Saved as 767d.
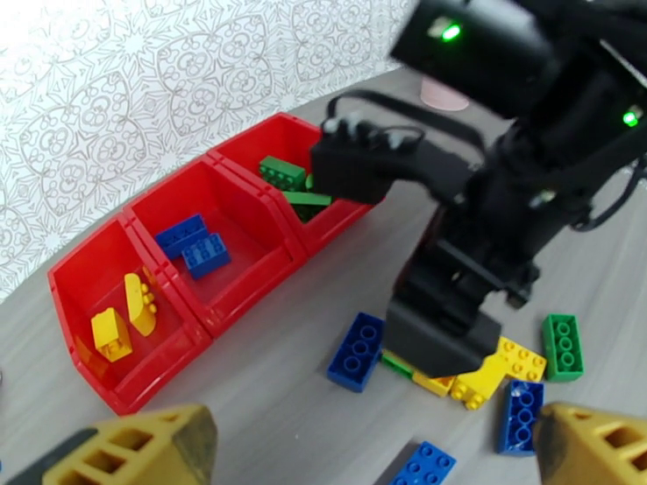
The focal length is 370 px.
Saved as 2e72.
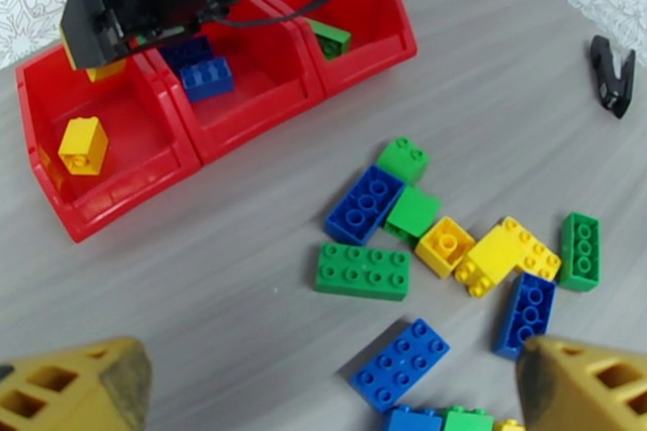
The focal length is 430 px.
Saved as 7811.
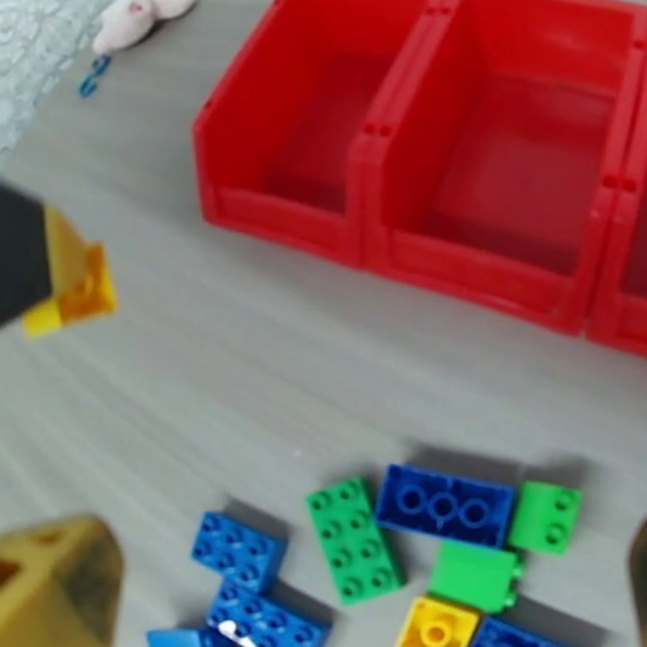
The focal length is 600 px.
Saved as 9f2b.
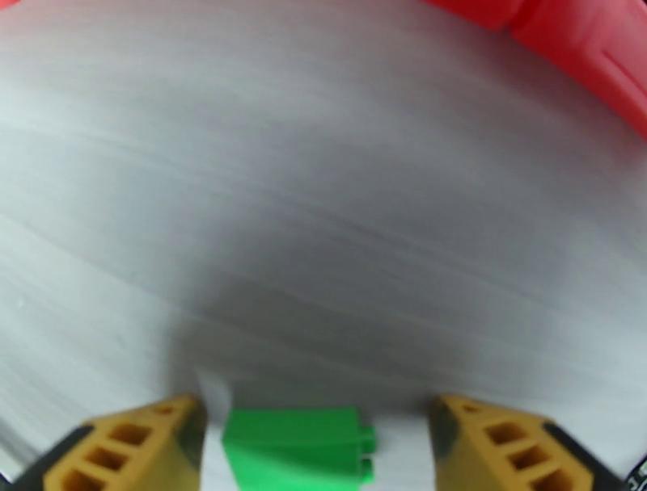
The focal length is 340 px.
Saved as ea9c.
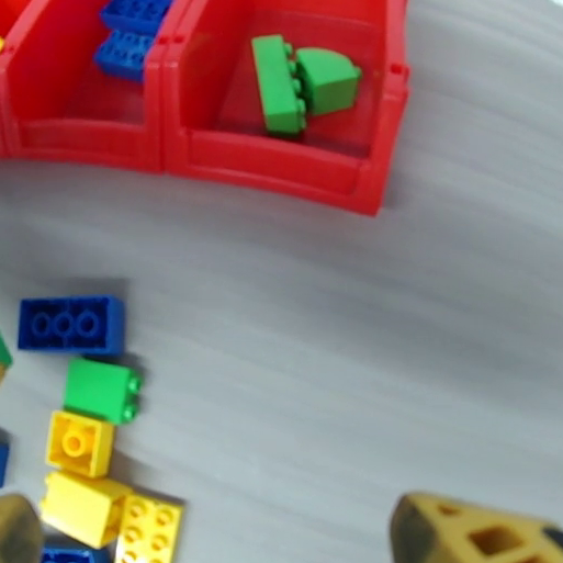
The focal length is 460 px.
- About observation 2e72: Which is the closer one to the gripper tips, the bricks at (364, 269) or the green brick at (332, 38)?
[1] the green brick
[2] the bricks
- 2
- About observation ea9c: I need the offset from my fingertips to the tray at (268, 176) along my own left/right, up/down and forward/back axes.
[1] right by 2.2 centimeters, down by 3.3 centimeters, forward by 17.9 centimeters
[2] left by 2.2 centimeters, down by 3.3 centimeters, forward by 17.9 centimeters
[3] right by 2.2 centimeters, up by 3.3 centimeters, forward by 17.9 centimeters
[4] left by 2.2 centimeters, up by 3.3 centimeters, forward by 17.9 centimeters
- 3
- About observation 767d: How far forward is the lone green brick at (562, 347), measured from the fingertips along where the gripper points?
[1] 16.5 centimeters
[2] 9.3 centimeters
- 1
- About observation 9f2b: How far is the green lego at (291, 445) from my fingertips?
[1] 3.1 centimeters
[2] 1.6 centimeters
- 2
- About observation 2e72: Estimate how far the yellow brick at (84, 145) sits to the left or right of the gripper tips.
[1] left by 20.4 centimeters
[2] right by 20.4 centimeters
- 1
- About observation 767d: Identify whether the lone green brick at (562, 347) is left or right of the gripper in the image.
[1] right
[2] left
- 1
